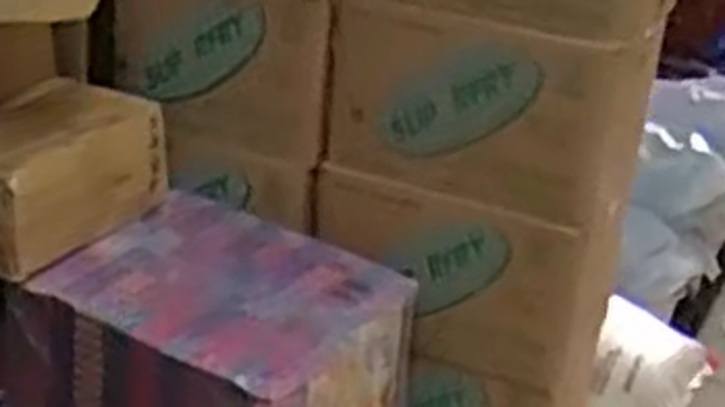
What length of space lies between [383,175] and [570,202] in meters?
0.258

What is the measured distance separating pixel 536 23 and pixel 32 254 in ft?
2.204

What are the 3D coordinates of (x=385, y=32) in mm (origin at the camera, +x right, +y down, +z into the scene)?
(30, -222, 1684)

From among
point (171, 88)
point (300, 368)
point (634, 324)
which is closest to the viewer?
point (300, 368)

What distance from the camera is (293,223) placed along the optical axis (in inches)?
71.17

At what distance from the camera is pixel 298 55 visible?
5.742 feet

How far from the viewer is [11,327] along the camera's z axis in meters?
1.585

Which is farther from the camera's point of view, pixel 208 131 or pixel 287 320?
pixel 208 131

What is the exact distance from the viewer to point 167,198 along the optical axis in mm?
1789

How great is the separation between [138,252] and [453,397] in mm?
478

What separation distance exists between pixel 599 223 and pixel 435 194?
0.718 ft

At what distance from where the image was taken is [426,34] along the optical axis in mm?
1655

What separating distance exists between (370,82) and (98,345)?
50.0 cm

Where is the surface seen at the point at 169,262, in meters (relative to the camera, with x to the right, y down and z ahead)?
(-0.246, 0.075, 1.645)

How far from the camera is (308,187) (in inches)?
70.48

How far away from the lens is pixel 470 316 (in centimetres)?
173.1

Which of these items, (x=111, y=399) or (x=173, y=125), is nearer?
(x=111, y=399)

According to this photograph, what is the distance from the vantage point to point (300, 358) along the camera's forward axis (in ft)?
4.701

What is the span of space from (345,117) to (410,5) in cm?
18.3

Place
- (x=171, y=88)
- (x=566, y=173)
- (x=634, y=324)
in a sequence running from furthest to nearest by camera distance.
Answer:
1. (x=634, y=324)
2. (x=171, y=88)
3. (x=566, y=173)

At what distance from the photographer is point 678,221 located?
2831 mm

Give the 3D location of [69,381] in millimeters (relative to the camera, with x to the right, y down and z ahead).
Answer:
(-355, 216, 1565)

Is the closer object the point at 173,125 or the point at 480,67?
the point at 480,67
